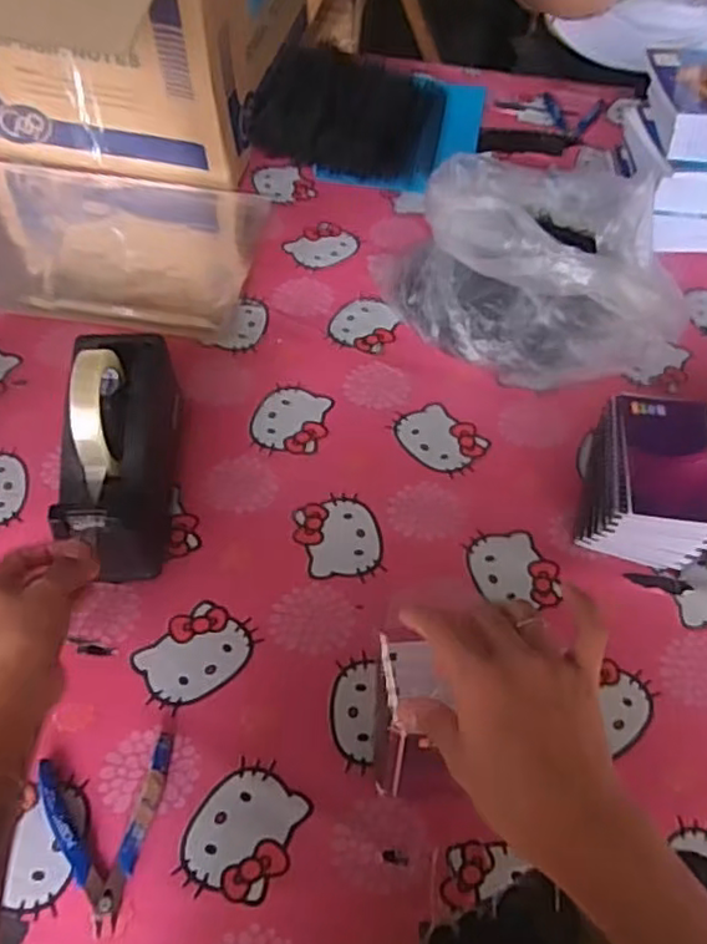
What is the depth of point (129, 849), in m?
0.51
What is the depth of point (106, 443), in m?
0.59
